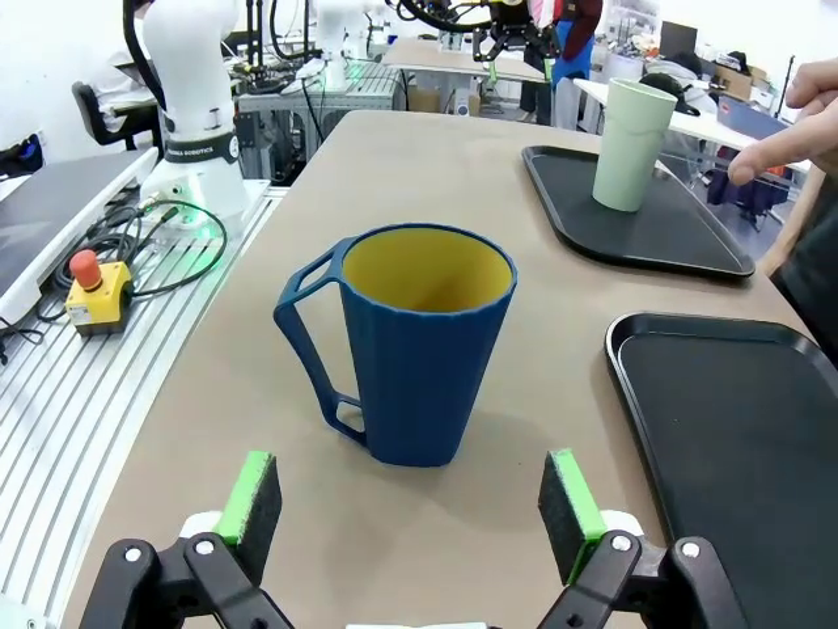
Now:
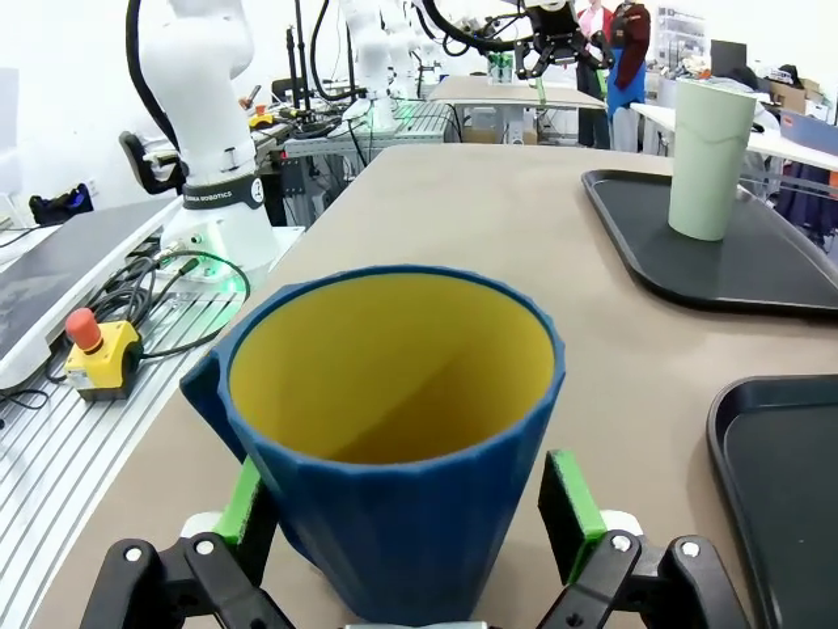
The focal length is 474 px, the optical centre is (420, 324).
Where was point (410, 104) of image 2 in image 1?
[359, 63]
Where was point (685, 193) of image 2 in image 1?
[608, 172]
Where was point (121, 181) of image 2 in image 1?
[69, 131]
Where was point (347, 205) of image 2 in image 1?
[321, 166]
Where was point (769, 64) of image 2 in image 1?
[718, 49]
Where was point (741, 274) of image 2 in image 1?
[649, 240]
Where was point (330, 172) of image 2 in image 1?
[277, 126]
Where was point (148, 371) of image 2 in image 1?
[139, 308]
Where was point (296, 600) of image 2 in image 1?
[332, 444]
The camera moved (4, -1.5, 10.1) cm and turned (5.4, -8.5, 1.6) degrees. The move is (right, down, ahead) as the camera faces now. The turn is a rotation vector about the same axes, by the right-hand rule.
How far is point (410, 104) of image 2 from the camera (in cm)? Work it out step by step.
Same point in image 1: (359, 63)
Lens distortion: too large to triangulate
Estimated depth ≈ 220.1 cm
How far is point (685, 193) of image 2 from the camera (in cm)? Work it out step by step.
Same point in image 1: (608, 172)
Lens distortion: too large to triangulate
Estimated depth ≈ 41.6 cm
